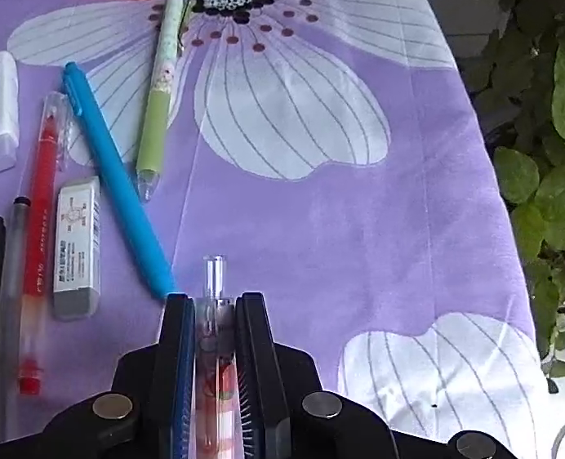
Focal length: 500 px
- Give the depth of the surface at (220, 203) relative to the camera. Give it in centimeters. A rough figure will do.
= 20
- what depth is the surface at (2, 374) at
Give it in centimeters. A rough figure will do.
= 16
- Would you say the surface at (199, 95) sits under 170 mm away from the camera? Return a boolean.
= false
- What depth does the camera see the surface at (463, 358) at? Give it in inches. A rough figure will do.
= 7
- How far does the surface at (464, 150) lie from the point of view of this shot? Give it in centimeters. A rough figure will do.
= 20
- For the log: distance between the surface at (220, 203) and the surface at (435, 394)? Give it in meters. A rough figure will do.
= 0.11
